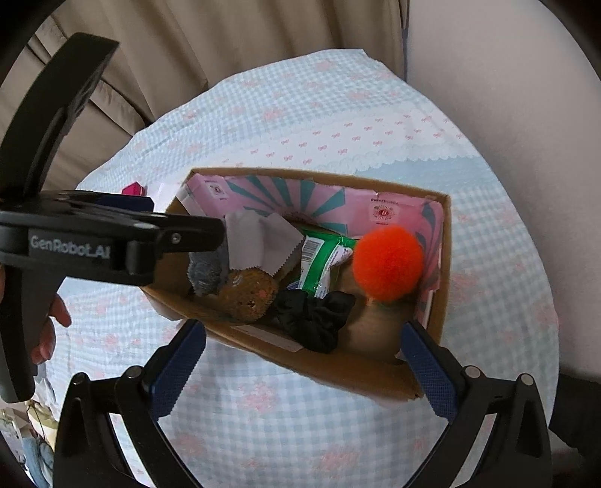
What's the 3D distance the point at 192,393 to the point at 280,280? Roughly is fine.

About 0.21 m.

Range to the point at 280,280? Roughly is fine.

About 0.25 m.

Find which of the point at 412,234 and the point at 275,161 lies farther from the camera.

The point at 275,161.

